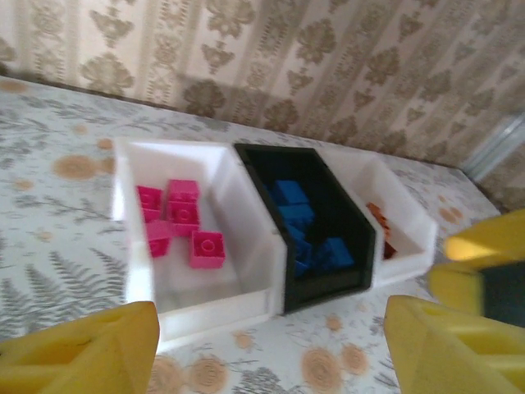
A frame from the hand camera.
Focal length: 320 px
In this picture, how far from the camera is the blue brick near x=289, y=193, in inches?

15.9

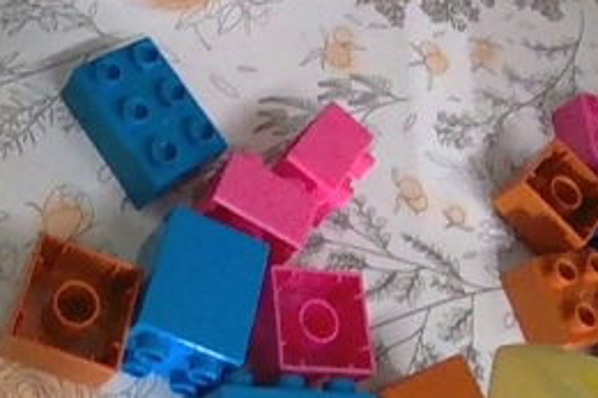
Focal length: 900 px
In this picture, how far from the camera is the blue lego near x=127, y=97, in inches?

11.5

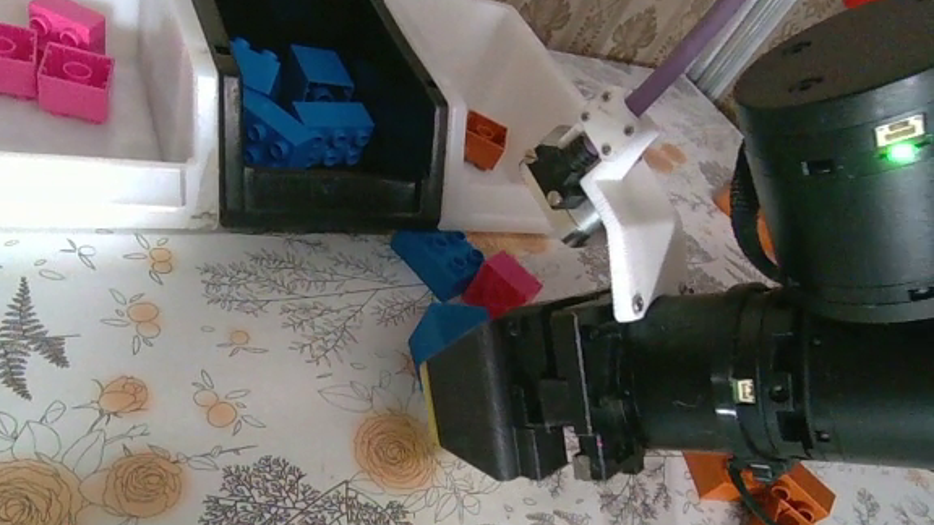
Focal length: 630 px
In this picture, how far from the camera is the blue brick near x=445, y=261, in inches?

13.8

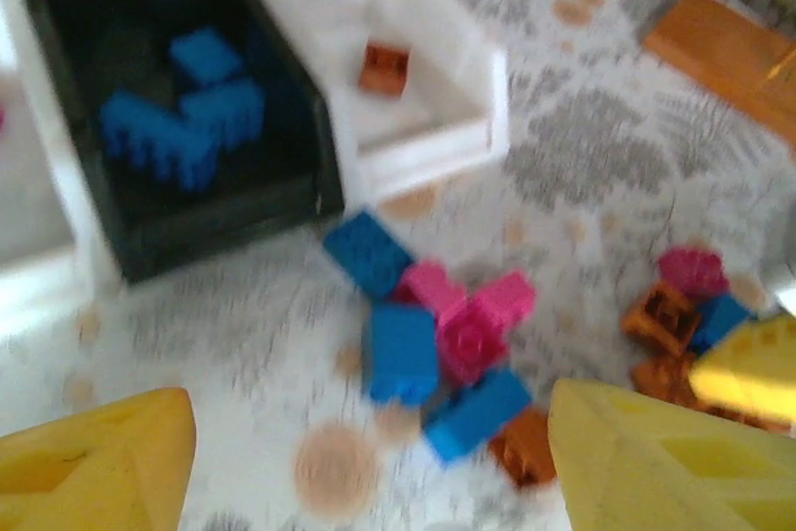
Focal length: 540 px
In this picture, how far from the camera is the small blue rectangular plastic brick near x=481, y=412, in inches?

9.9

